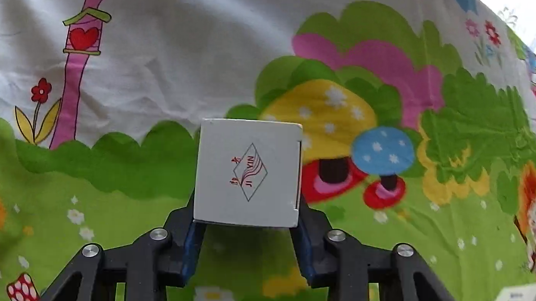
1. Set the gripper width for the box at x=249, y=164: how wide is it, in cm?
3.8
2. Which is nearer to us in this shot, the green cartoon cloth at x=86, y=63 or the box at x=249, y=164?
box
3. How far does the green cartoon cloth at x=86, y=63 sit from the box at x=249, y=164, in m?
0.136
